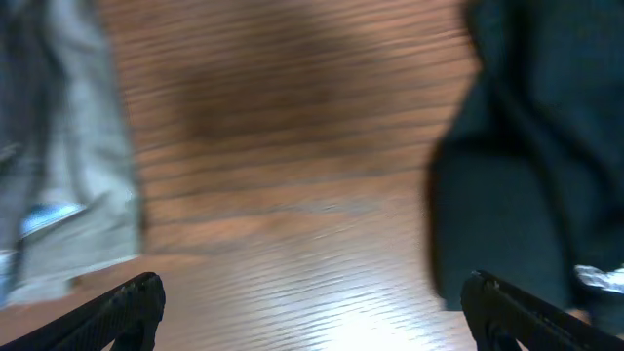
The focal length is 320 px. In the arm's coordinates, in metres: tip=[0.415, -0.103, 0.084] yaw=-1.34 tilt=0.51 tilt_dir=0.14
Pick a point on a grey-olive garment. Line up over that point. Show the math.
Grey-olive garment: at (88, 242)
Going straight down, the gripper lands at: (305, 240)
Gap right in the picture: about -0.115 m
Gap up in the picture: about 0.001 m
Picture right, in the arm's axes = (cos(yaw), sin(yaw)) = (cos(-1.34), sin(-1.34)) = (0.229, -0.973)
Picture up, in the arm's axes = (-sin(yaw), cos(yaw)) = (0.973, 0.229)
Move = gap right * picture right + gap up * picture up = -0.115 * (0.229, -0.973) + 0.001 * (0.973, 0.229) = (-0.025, 0.112) m
Target = tip + move = (0.415, -0.103) + (-0.025, 0.112) = (0.390, 0.009) m
Length of the move = sqrt((-0.025)^2 + 0.112^2) = 0.115 m
Lined up already (within 0.02 m)? 0.115 >= 0.02, so no
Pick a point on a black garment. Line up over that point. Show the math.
Black garment: at (527, 167)
Going straight down, the gripper lands at: (305, 240)
Gap right in the picture: about 0.136 m
Gap up in the picture: about 0.044 m
Picture right, in the arm's axes = (cos(yaw), sin(yaw)) = (cos(-1.34), sin(-1.34)) = (0.229, -0.973)
Picture up, in the arm's axes = (-sin(yaw), cos(yaw)) = (0.973, 0.229)
Move = gap right * picture right + gap up * picture up = 0.136 * (0.229, -0.973) + 0.044 * (0.973, 0.229) = (0.074, -0.122) m
Target = tip + move = (0.415, -0.103) + (0.074, -0.122) = (0.489, -0.225) m
Length of the move = sqrt(0.074^2 + (-0.122)^2) = 0.143 m
Lined up already (within 0.02 m)? 0.143 >= 0.02, so no
